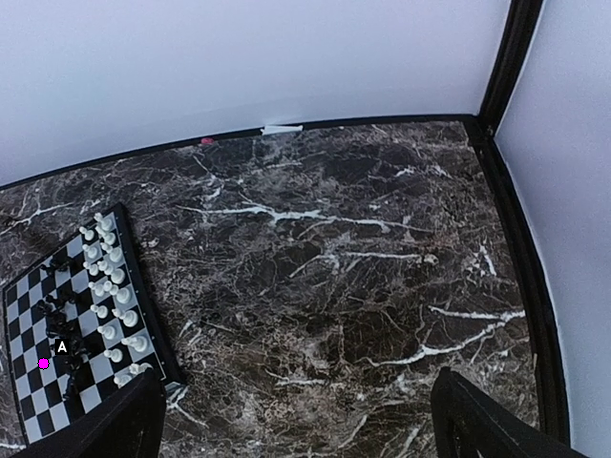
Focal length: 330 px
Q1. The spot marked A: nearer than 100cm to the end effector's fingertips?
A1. Yes

